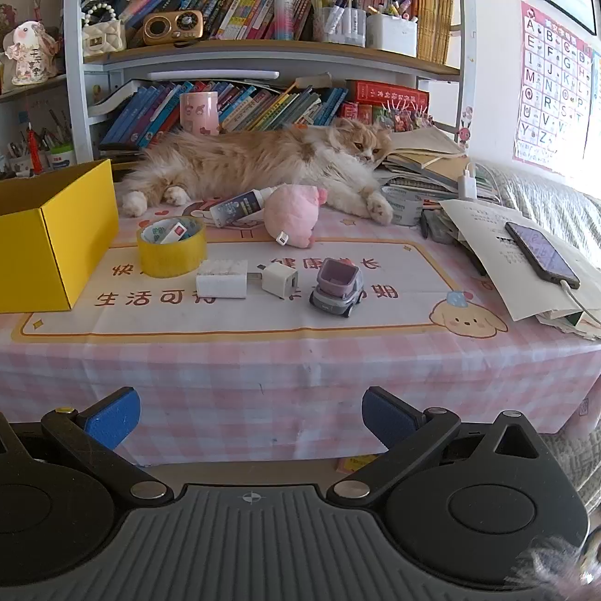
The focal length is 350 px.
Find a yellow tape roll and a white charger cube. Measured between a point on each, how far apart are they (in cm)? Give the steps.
Yellow tape roll: pixel (172, 247), depth ≈ 36.8 cm
White charger cube: pixel (279, 279), depth ≈ 34.3 cm
Offset across the image ≈ 12.0 cm
Depth offset = 36.8 - 34.3 = 2.5 cm
Total distance = sqrt(offset across the image^2 + depth offset^2) = sqrt(12.0^2 + 2.5^2) = 12.3 cm
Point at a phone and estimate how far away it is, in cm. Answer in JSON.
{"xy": [542, 253], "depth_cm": 33.8}
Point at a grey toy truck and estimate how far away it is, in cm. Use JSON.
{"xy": [337, 287], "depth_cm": 30.7}
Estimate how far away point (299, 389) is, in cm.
29.4
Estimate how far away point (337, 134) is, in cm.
58.8
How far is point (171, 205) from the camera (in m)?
0.579
